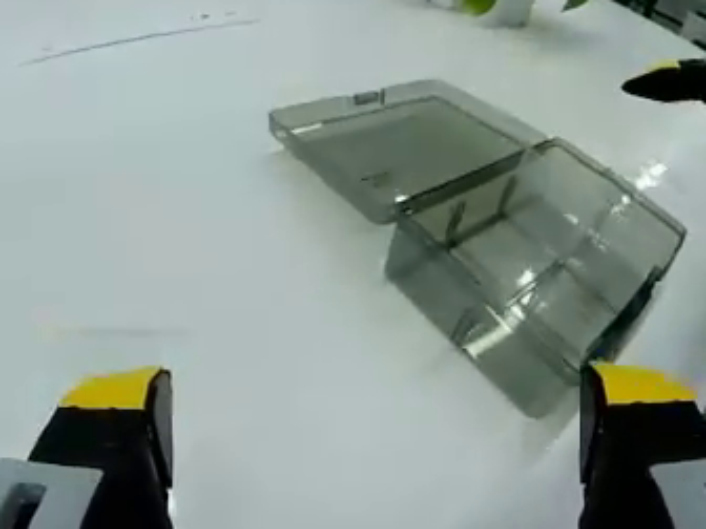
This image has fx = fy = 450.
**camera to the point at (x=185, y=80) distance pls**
about 33.9 cm

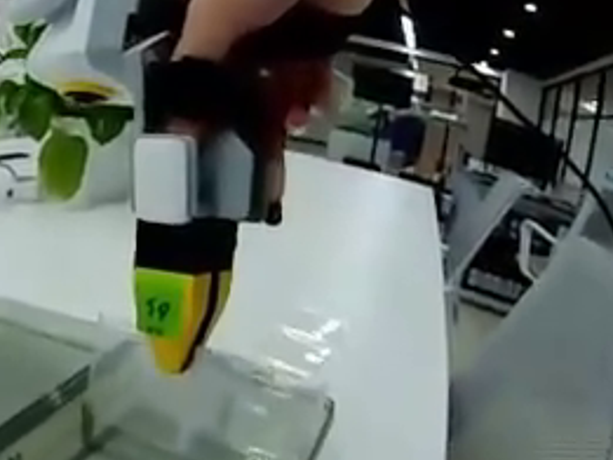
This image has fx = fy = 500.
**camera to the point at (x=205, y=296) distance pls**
about 19.0 cm

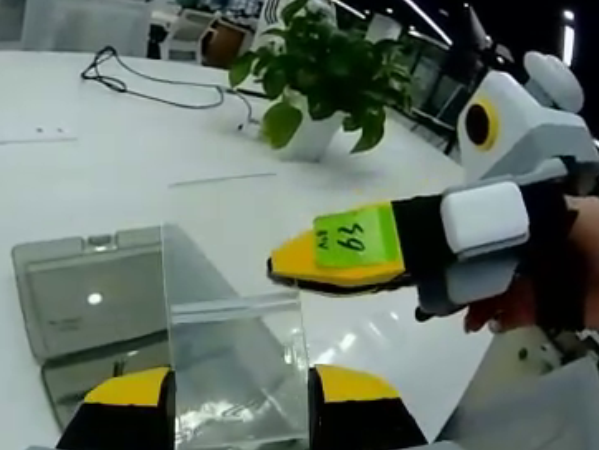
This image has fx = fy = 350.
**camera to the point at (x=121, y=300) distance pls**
about 23.3 cm

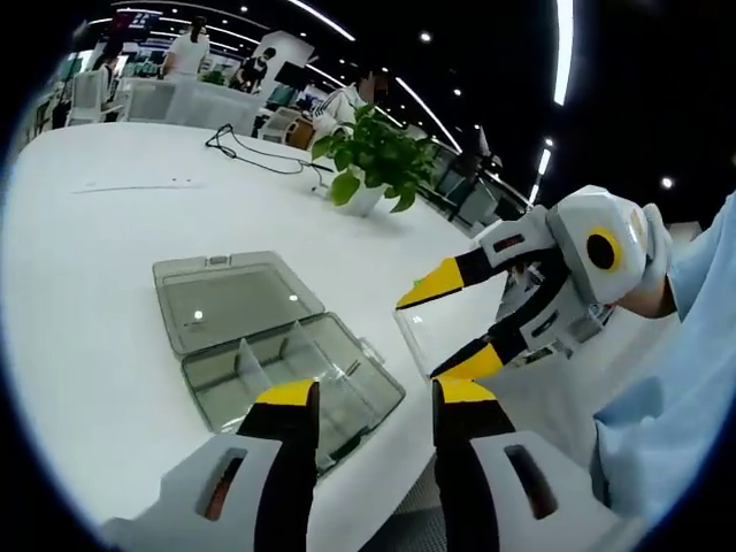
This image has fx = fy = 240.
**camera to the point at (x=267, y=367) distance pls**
about 20.1 cm

